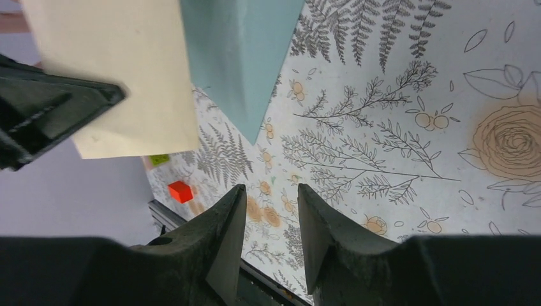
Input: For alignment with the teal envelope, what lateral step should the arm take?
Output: 0.032 meters left
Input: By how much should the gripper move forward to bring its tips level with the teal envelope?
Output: 0.183 meters
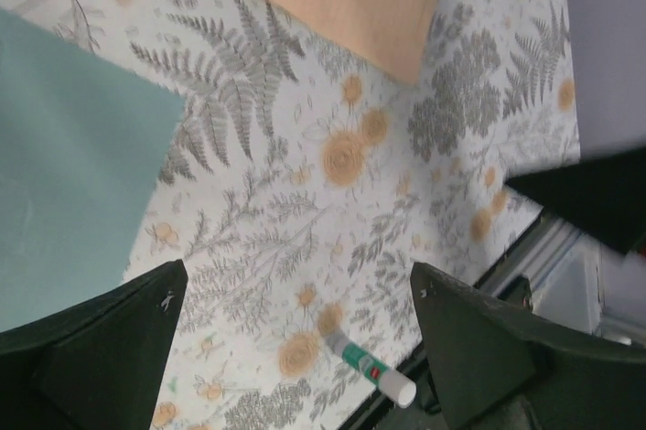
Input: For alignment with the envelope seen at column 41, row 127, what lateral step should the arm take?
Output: 0.138 meters left
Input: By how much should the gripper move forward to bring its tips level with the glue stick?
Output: 0.017 meters
